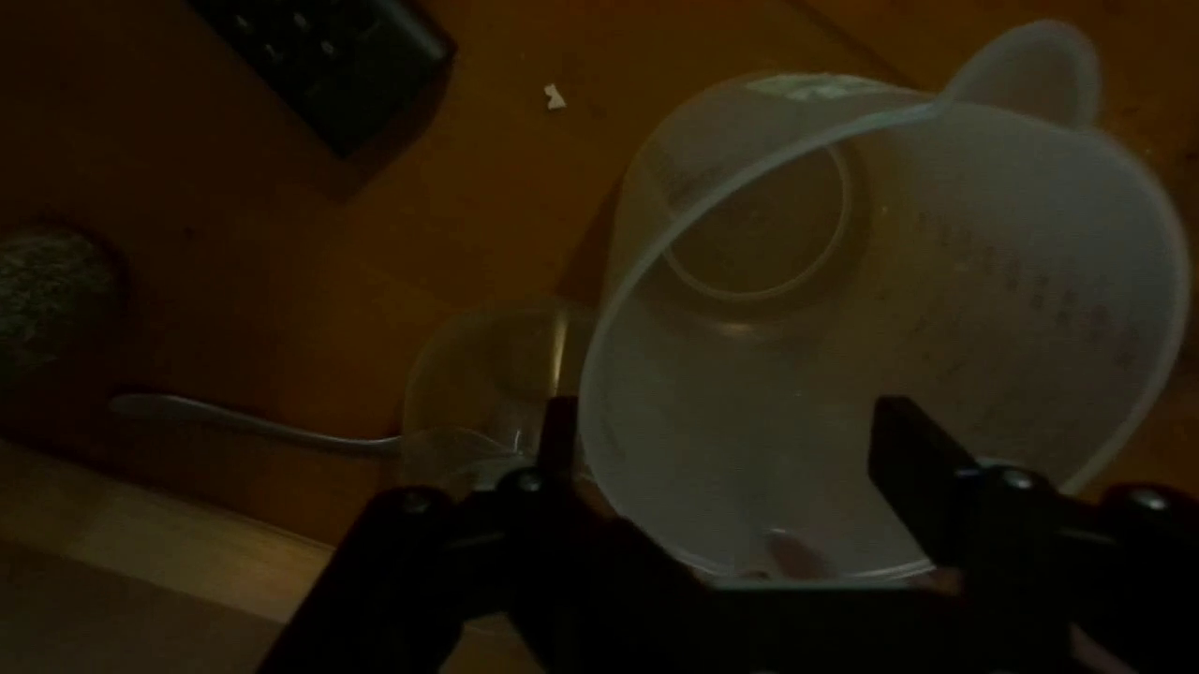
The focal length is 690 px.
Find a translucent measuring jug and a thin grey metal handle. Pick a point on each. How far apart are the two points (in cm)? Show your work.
Translucent measuring jug: pixel (888, 240), depth ≈ 24.0 cm
Thin grey metal handle: pixel (139, 405), depth ≈ 29.7 cm
Offset across the image ≈ 30.7 cm
Depth offset = 29.7 - 24.0 = 5.7 cm
Total distance = √(offset across the image² + depth offset²) = √(30.7² + 5.7²) = 31.2 cm
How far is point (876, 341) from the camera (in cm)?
23.9
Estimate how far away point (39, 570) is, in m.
0.270
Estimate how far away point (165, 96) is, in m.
0.237
